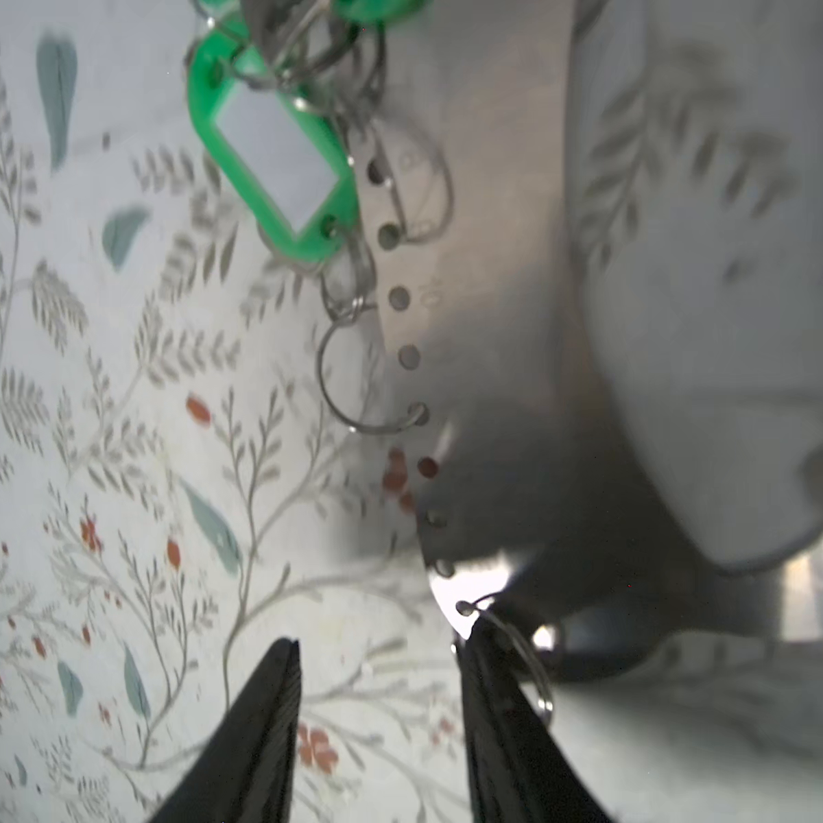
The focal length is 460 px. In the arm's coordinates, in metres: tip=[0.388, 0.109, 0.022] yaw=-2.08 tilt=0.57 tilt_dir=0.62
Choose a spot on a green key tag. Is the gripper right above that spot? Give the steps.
Green key tag: pixel (276, 149)
Going straight down, the gripper lands at: (406, 624)
Error right in the picture ≈ -0.028 m
Error up in the picture ≈ 0.095 m
Picture right, in the arm's axes = (cos(yaw), sin(yaw)) = (cos(-2.08), sin(-2.08)) = (-0.487, -0.873)
Picture up, in the arm's axes = (-sin(yaw), cos(yaw)) = (0.873, -0.487)
Move = error right × picture right + error up × picture up = -0.028 × (-0.487, -0.873) + 0.095 × (0.873, -0.487) = (0.097, -0.022) m
Goal = tip + move = (0.388, 0.109) + (0.097, -0.022) = (0.485, 0.087) m
Distance to move = √(0.097² + (-0.022)²) = 0.099 m
Lined up (within 0.02 m)? 0.099 ≥ 0.02, so no
